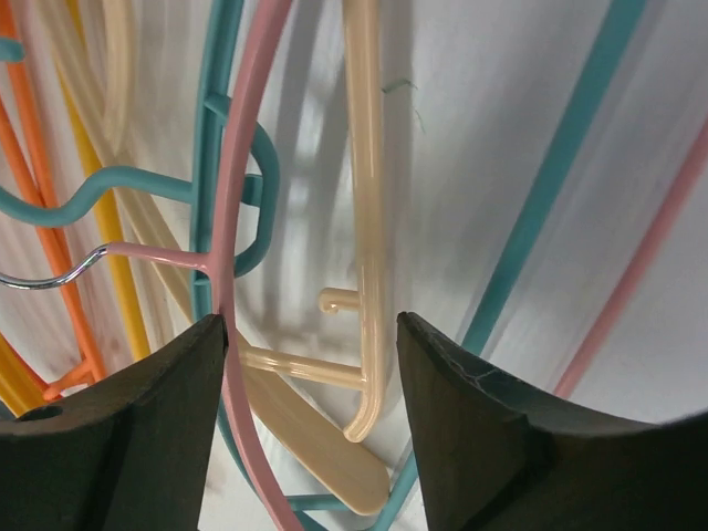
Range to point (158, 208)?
19.4 centimetres
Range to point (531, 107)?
13.2 centimetres
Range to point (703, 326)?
14.2 centimetres
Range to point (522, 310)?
15.9 centimetres
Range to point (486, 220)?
15.0 centimetres
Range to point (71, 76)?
16.6 centimetres
